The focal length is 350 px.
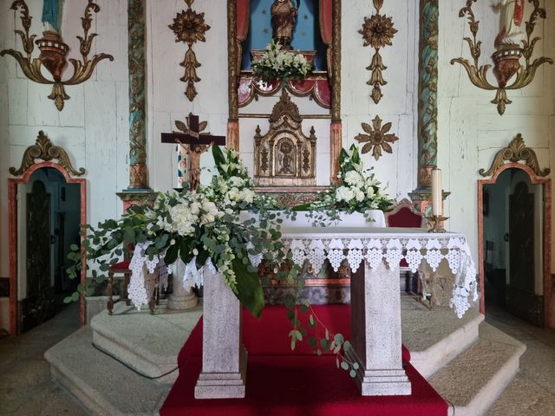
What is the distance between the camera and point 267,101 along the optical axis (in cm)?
573

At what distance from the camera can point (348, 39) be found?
570 cm

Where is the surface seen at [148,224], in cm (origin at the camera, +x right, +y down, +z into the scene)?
(-70, 9, 194)

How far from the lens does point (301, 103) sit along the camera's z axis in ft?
18.8

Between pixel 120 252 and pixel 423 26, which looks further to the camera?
pixel 423 26

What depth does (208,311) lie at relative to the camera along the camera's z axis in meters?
2.22

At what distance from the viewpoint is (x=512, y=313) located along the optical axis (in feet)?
18.9

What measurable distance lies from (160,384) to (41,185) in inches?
171

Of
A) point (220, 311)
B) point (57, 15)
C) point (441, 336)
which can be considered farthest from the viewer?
point (57, 15)

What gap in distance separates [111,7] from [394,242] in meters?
5.63

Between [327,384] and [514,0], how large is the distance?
19.0ft

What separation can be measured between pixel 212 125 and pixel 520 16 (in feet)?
15.7

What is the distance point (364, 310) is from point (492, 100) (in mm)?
4768

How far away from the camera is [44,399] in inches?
123

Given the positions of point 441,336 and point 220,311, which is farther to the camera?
point 441,336

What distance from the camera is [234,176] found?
13.6 ft

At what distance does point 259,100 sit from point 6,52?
3.74m

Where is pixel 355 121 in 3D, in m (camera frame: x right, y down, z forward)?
(1.26, -1.39, 5.71)

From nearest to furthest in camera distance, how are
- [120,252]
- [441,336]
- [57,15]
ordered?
[120,252]
[441,336]
[57,15]

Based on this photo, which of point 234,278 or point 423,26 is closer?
point 234,278

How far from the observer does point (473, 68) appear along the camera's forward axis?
5.47 meters

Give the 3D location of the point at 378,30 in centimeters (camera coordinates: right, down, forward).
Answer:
(160, -281, 562)

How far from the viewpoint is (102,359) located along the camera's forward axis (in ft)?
11.3
